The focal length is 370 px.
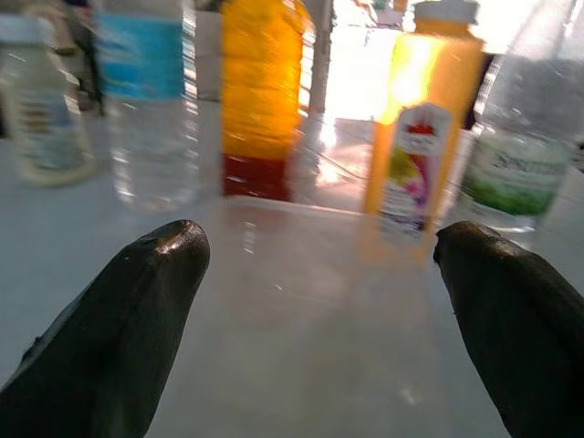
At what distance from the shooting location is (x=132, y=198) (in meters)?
0.323

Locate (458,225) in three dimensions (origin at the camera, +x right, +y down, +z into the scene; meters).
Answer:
(0.043, 0.003, 0.096)

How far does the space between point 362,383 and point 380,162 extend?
5.82 inches

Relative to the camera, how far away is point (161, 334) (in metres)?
0.071

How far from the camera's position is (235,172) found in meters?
0.304

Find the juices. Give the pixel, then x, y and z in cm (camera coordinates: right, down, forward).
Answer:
[261,99], at (-2.3, -8.6, 27.3)

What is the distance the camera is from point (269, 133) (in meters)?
0.285

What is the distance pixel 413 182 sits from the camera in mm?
239

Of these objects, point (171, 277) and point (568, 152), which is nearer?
point (171, 277)

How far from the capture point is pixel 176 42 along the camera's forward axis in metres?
0.261

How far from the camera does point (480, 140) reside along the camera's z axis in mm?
263

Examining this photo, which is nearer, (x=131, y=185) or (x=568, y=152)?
(x=568, y=152)

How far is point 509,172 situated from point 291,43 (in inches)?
6.71

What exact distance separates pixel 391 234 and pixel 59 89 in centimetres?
30.2

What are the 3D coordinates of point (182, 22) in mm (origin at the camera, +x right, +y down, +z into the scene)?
(-78, -136, 258)

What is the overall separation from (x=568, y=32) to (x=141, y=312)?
0.898 ft

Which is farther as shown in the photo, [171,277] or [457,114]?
[457,114]

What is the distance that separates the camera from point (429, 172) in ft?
0.762
